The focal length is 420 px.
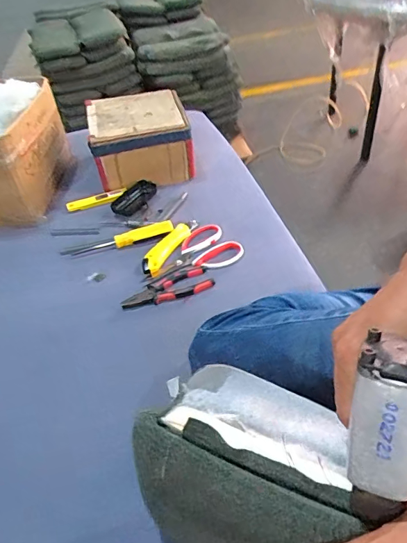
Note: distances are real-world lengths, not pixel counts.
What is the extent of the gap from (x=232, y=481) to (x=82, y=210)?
722mm

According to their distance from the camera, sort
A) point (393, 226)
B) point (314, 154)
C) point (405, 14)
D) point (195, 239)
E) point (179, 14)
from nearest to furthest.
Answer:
point (195, 239)
point (405, 14)
point (393, 226)
point (179, 14)
point (314, 154)

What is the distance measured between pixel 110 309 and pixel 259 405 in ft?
1.334

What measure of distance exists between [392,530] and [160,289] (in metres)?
0.510

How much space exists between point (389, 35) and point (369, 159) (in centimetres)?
64.3

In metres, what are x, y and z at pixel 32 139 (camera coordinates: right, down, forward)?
(-0.349, -0.270, 0.866)

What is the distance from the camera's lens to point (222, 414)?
1.172ft

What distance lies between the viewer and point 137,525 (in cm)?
47.2

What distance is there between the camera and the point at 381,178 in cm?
228.4

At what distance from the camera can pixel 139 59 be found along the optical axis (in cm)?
206.1

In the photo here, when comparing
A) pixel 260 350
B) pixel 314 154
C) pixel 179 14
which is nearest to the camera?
pixel 260 350

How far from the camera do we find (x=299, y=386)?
45.1cm

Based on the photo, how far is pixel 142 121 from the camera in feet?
3.122

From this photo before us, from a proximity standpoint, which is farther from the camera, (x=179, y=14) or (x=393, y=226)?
(x=179, y=14)

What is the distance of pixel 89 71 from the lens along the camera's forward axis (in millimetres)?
1976

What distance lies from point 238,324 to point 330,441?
19.8cm

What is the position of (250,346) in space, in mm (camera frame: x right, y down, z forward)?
(54, 86, 487)

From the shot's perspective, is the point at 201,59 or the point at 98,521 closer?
the point at 98,521

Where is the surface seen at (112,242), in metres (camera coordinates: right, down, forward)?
(-0.178, -0.057, 0.836)

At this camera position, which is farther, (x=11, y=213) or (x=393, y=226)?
(x=393, y=226)

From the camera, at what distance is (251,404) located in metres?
0.368

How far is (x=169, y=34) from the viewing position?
2217mm

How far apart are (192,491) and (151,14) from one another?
8.617 ft
